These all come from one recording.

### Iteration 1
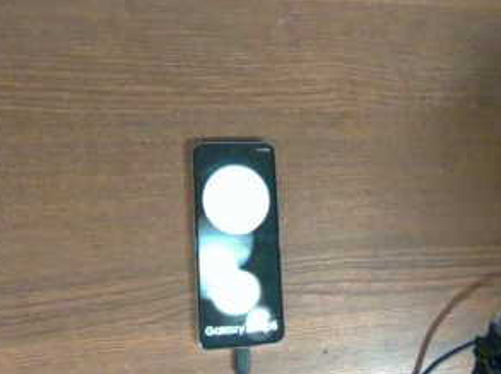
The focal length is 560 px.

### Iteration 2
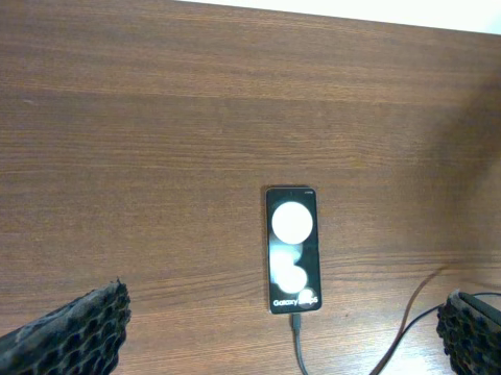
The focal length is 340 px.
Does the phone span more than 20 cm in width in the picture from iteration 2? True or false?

false

